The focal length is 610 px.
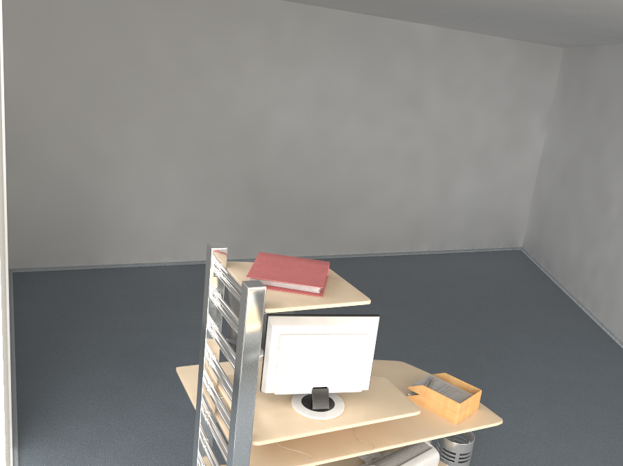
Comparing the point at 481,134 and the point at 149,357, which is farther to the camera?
the point at 481,134

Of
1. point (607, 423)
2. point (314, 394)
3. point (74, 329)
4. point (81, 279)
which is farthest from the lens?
point (81, 279)

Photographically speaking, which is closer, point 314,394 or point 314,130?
point 314,394

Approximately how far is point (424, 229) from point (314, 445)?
5929 millimetres

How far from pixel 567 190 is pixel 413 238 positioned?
209 centimetres

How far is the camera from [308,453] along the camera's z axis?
269cm

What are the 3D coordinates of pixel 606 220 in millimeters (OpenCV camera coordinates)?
(3289, -135, 6730)

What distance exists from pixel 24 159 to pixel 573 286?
6.29 m

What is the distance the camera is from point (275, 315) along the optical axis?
267cm

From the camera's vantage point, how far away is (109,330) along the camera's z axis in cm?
523

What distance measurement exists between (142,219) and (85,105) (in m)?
1.32

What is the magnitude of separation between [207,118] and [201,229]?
1264mm

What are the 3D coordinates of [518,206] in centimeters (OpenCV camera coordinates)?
(308, -40, 903)

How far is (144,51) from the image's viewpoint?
20.3ft

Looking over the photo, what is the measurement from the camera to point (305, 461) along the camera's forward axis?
264 centimetres

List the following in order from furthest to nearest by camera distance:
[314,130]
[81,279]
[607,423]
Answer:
[314,130], [81,279], [607,423]

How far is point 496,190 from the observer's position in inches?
345

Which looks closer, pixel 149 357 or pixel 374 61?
pixel 149 357

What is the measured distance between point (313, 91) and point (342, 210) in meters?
1.55

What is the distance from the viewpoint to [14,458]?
3523 mm

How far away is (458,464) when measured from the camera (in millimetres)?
3550

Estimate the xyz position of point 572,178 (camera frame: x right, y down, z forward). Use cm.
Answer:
(335, -70, 775)

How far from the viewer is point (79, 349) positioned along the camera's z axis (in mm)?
4868
